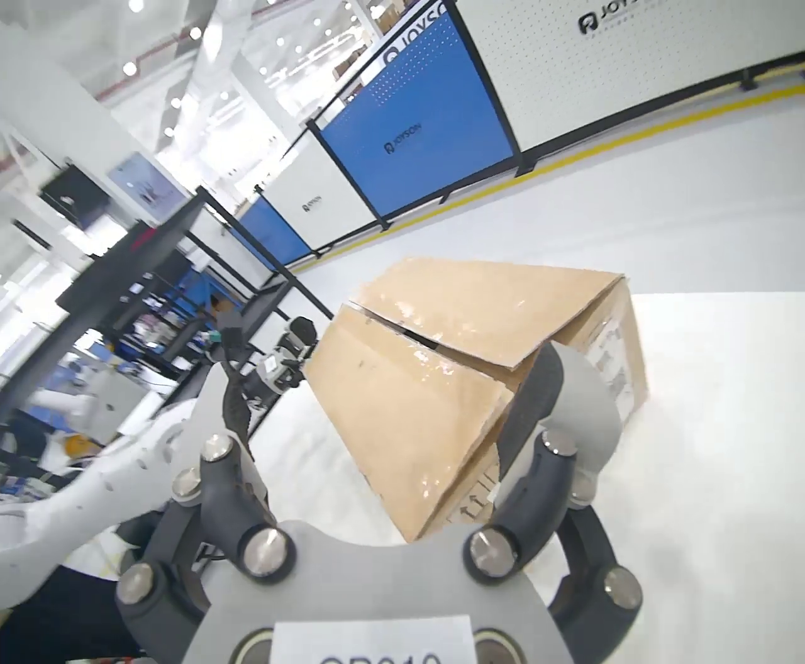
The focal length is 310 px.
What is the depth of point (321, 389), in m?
0.398
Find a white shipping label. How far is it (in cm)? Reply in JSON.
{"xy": [607, 351], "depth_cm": 24.0}
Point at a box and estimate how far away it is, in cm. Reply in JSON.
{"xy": [417, 370], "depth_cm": 28.7}
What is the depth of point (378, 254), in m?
2.824
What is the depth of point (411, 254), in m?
2.393
